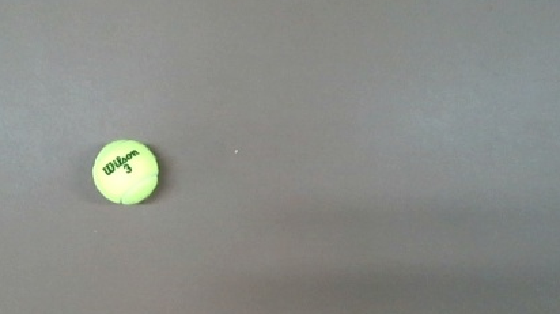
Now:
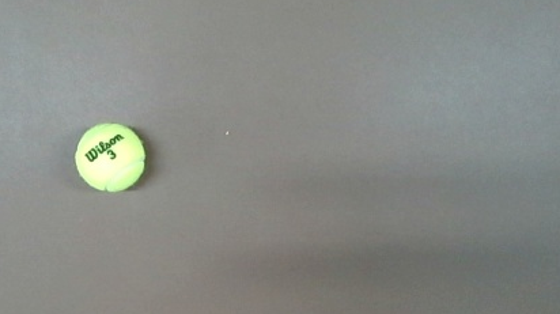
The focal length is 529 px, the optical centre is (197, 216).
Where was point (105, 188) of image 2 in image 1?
[120, 200]
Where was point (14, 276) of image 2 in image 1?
[29, 284]
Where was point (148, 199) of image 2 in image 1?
[160, 212]
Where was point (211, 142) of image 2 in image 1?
[220, 159]
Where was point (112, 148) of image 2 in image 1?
[128, 163]
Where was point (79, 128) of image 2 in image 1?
[96, 143]
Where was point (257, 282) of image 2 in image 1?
[262, 293]
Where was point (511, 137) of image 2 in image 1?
[504, 160]
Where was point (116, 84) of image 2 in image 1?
[132, 104]
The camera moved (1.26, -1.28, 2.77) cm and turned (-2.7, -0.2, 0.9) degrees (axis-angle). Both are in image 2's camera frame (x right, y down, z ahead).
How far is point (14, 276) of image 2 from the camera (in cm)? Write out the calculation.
Match in image 1: (29, 284)
Lens distortion: small
With the camera's turn undone = (29, 284) rotated by (2.7, 0.2, -0.9) degrees = (33, 261)
Parallax in x = 33 − 14 = 19 px
Pixels from centre = 33 − 197 = -164 px
Depth = (focal length × move right − pixels from centre × move ahead) / parallax = (529 × 1.26 − (-164) × 2.77) / 19 = (666.54 − (-454.28)) / 19 = 1120.82 / 19 = 59.0 cm
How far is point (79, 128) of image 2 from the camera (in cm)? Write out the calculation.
Match in image 1: (96, 143)
Lens distortion: small
With the camera's turn undone = (96, 143) rotated by (2.7, 0.2, -0.9) degrees = (96, 119)
Parallax in x = 96 − 79 = 17 px
Pixels from centre = 96 − 197 = -101 px
Depth = (focal length × move right − pixels from centre × move ahead) / parallax = (529 × 1.26 − (-101) × 2.77) / 17 = (666.54 − (-279.77)) / 17 = 946.31 / 17 = 55.7 cm
